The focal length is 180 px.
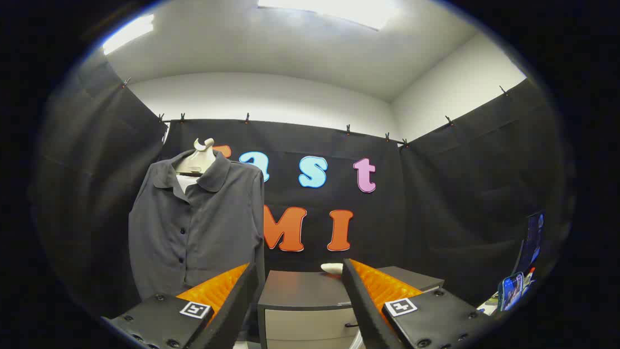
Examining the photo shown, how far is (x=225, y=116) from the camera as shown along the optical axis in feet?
6.948

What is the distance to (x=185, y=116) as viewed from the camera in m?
1.357

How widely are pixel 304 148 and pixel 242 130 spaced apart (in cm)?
53.5

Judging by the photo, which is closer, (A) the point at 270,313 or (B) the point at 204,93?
(A) the point at 270,313

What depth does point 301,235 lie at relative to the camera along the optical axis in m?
1.197

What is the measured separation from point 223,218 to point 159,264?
29.9 cm

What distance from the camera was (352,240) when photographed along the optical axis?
4.166 ft

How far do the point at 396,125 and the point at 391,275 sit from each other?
2.815 m

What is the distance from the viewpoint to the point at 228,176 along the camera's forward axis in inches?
21.30

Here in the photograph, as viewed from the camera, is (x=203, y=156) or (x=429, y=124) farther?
(x=429, y=124)

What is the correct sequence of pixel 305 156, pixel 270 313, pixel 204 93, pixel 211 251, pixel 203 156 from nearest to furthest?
pixel 270 313, pixel 211 251, pixel 203 156, pixel 305 156, pixel 204 93

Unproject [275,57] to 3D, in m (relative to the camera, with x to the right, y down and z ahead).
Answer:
(-0.488, -2.081, 2.226)

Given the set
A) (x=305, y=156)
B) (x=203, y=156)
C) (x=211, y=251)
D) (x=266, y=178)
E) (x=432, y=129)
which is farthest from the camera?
(x=432, y=129)

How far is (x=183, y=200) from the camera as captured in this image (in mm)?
460

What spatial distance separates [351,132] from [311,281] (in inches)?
57.89

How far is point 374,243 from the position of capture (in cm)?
129.8

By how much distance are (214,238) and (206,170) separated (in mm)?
238

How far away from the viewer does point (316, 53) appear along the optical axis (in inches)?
83.26

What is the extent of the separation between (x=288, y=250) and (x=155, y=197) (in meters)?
0.941

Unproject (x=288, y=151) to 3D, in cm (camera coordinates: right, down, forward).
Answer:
(-16.6, -20.9, 140.9)

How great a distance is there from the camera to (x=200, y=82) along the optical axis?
224.6 centimetres

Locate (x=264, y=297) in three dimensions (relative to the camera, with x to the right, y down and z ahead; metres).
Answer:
(-0.117, 0.370, 0.367)
